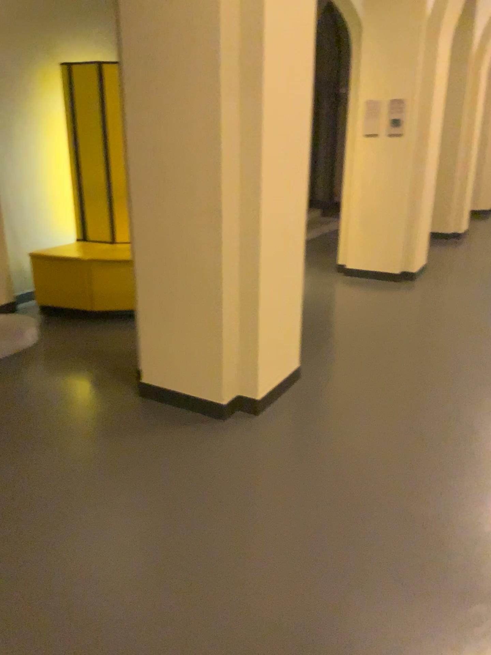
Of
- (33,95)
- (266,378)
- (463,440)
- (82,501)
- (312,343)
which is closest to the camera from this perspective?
(82,501)

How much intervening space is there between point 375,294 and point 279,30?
283 centimetres

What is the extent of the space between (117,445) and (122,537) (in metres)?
0.64

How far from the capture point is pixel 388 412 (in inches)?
115

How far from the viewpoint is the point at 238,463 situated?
246cm

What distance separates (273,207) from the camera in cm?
265

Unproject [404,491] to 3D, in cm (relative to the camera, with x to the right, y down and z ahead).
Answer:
(66, 71, 227)

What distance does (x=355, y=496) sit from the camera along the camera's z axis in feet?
7.32

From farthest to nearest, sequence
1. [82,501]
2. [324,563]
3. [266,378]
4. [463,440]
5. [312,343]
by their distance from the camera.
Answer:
[312,343]
[266,378]
[463,440]
[82,501]
[324,563]

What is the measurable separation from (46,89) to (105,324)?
1926 mm

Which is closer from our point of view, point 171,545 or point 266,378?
point 171,545

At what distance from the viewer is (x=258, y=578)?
182 cm

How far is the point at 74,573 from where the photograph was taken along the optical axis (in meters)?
1.83

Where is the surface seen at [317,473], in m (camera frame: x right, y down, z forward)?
(0.32, 0.67, 2.38)

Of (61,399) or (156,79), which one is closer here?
(156,79)

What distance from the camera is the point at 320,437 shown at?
105 inches

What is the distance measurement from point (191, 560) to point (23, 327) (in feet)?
8.66

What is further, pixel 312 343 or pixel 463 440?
pixel 312 343

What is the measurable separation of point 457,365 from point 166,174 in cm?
220

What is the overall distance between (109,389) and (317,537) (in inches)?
62.4

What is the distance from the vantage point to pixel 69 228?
4.70 metres

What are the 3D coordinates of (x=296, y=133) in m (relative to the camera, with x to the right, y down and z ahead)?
(0.27, -0.96, 2.80)

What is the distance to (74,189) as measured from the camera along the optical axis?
181 inches
